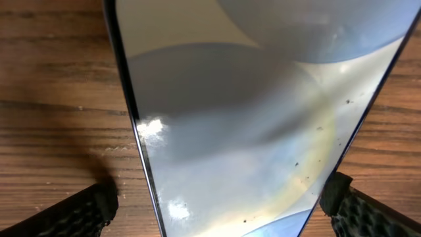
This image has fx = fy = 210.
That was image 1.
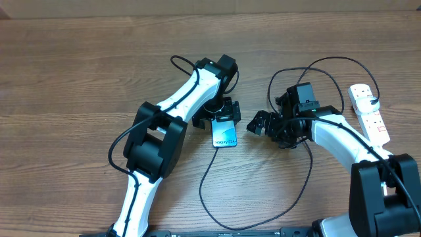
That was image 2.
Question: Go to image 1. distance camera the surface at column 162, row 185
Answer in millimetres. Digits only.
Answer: 83

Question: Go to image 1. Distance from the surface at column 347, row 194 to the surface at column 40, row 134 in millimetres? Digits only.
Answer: 113

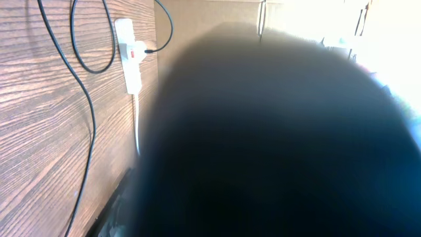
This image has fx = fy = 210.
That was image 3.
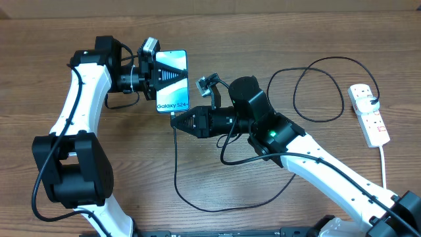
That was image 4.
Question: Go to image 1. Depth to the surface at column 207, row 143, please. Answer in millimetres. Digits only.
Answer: 72

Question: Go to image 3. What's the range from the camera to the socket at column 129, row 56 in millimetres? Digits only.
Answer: 563

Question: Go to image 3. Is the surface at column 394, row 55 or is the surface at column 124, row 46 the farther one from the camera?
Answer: surface at column 394, row 55

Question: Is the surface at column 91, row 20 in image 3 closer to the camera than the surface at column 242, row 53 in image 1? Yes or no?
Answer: no

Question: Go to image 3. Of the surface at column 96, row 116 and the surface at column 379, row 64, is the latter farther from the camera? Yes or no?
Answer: yes

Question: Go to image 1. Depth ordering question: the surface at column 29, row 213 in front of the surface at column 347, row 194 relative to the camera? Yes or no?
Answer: no

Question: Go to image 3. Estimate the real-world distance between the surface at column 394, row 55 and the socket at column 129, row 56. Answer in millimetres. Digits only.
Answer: 1057

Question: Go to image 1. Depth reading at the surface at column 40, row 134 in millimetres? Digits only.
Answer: 77

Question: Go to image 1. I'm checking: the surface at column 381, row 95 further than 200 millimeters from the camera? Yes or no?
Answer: no

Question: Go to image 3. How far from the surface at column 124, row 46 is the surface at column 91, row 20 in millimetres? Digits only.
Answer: 129

